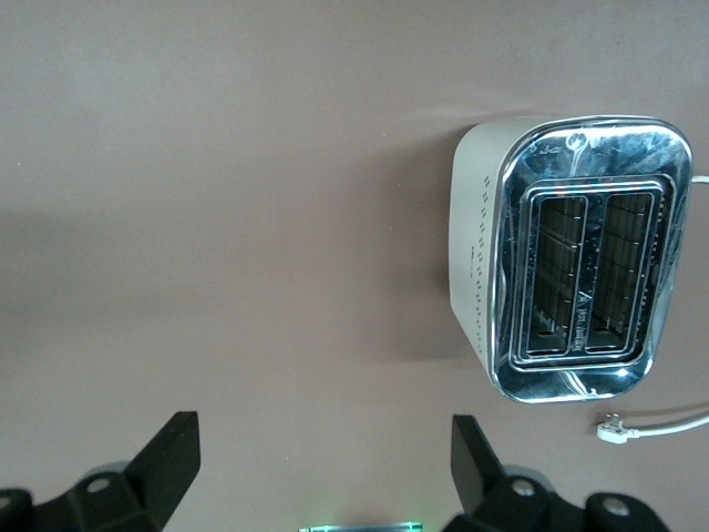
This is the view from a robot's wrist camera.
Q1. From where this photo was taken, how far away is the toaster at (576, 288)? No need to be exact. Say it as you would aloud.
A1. Three hundred fifty-five millimetres.

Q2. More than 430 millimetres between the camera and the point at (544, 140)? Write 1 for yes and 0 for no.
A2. 0

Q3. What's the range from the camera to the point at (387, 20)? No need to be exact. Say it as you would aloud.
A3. Four hundred forty-one millimetres.

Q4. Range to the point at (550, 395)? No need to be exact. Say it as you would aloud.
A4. Three hundred ninety-two millimetres.

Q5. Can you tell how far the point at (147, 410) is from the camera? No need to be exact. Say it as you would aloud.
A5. Five hundred eighty-nine millimetres.

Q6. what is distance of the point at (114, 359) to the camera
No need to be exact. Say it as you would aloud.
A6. Five hundred sixty-one millimetres.

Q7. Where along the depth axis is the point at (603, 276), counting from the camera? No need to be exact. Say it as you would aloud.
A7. Three hundred ninety-six millimetres.

